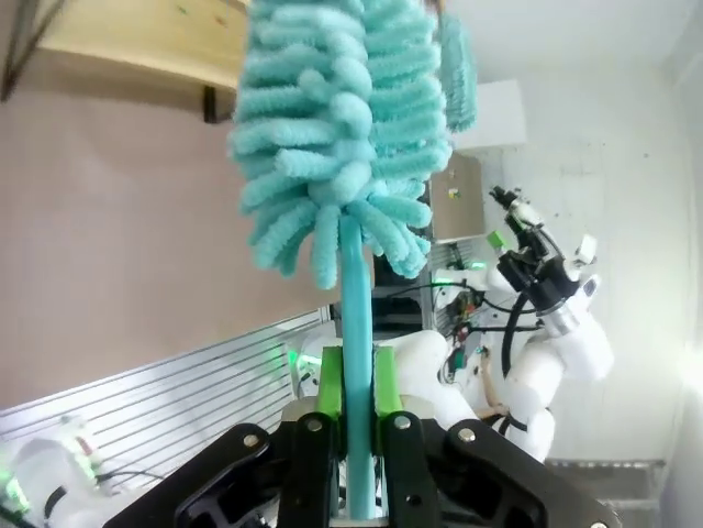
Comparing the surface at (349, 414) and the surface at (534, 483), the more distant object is the surface at (349, 414).
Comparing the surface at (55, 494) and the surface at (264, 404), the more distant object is the surface at (264, 404).
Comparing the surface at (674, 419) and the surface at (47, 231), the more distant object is the surface at (674, 419).
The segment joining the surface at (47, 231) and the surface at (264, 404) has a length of 70.9 cm.
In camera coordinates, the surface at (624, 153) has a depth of 267.1 cm.
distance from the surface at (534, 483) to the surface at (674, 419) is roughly 416.7 cm
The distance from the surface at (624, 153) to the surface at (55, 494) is 374.3 cm.
